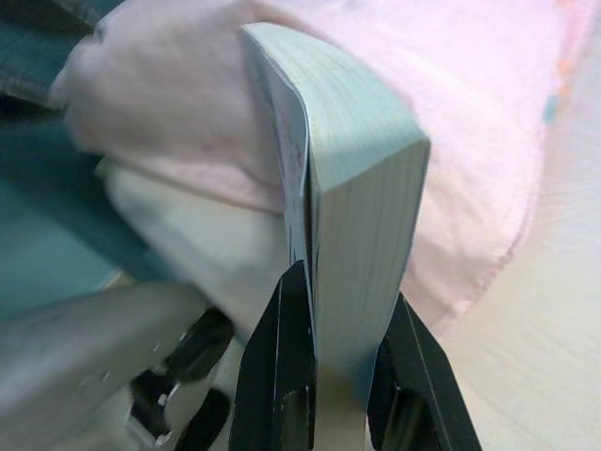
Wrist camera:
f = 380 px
What's nearer the camera in this picture, the point at [145, 356] or the point at [377, 339]? Reply in plain English.
Of the point at [145, 356] and the point at [377, 339], the camera is closer to the point at [377, 339].

Would you say the point at [336, 131] lies more than 1 inch from where the camera is? Answer yes or no.
yes

What is the distance between the camera and the point at [571, 107]? Roughly is fine. Reply in plain English.
From where the picture was taken, the point at [571, 107] is about 11 inches away.

Estimate the distance between the camera and the point at [301, 71]. Roughly is fine. Reply in plain English.
From the lens, the point at [301, 71] is about 3 inches away.

Judging by depth only, is the point at [368, 409] nearer to the viewer than the point at [512, 34]? Answer yes or no.
yes

Let me check the distance from the point at [377, 339] to the point at [571, 107]. Roughly is fine. Reply in plain English.
The point at [377, 339] and the point at [571, 107] sit about 12 inches from each other.

